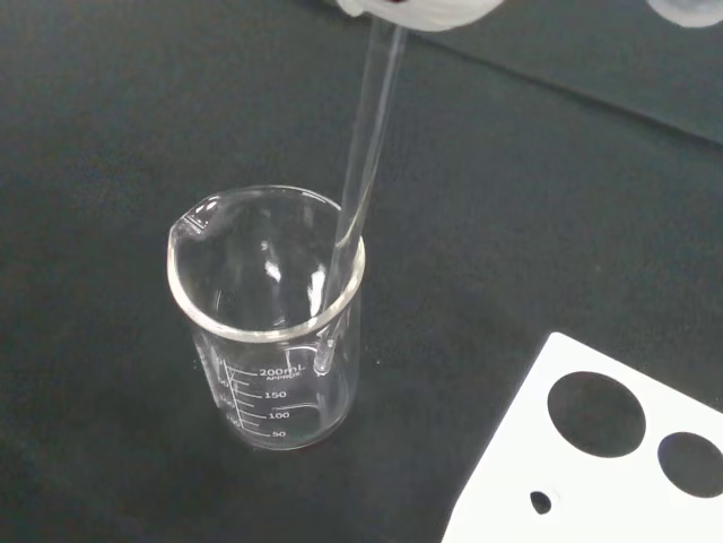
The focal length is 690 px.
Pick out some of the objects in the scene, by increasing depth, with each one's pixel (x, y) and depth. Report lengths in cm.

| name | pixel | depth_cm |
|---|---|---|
| white plate with holes | [590, 447] | 21.4 |
| glass beaker | [246, 267] | 27.3 |

